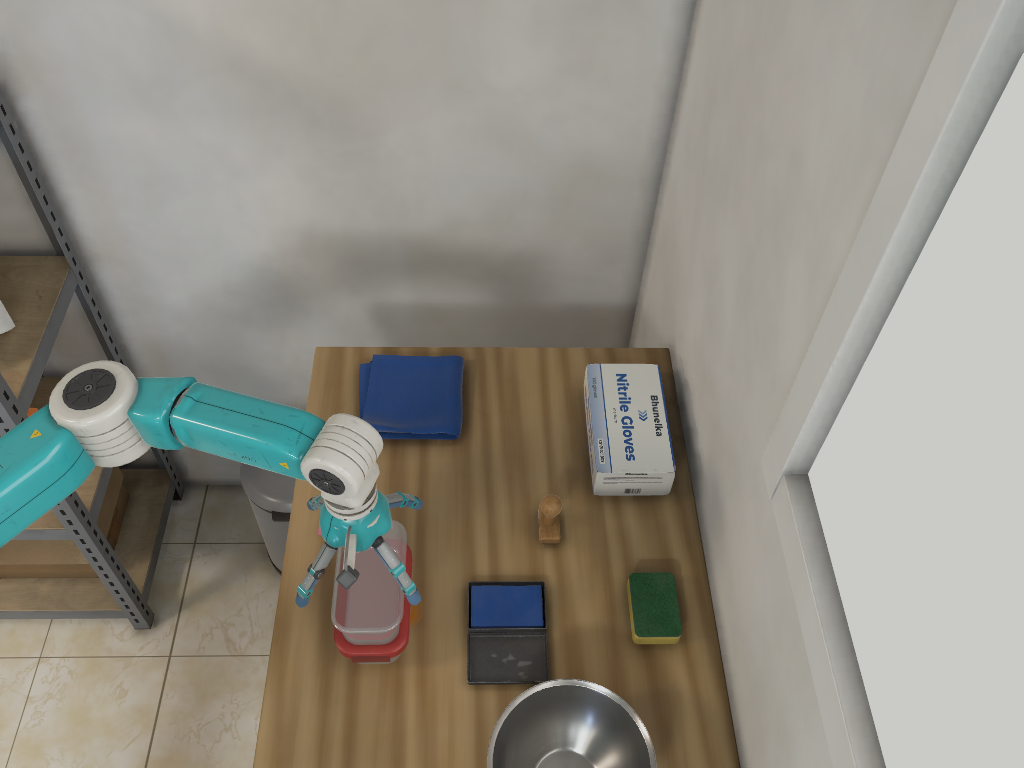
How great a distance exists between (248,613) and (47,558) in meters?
0.468

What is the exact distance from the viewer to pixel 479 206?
68.14 inches

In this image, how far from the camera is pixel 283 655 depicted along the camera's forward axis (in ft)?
4.081

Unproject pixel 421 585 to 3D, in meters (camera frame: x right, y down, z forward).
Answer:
(-0.130, 0.289, 1.315)

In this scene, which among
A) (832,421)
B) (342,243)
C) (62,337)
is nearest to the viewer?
(832,421)

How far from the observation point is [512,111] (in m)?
1.569

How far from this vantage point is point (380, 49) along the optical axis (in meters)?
1.473

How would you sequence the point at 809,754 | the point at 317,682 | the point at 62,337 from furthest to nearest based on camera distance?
the point at 62,337 → the point at 317,682 → the point at 809,754

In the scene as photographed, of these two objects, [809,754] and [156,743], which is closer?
[809,754]

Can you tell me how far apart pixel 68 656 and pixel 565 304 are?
4.677 ft

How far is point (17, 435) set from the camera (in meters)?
0.979

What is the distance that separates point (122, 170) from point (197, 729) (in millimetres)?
1229

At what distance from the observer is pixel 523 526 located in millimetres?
1380

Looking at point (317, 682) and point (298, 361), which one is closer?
point (317, 682)

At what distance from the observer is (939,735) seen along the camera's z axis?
25.69 inches

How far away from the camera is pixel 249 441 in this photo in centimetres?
96.3

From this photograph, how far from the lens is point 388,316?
1961 mm

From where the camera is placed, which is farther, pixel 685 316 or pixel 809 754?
pixel 685 316

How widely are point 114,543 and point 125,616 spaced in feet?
0.598

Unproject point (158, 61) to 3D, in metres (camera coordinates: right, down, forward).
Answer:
(-0.571, -0.521, 1.481)

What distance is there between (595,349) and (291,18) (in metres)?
0.729

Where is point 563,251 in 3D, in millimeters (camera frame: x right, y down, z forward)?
(103, -264, 1825)

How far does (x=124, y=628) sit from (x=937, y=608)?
2.022m
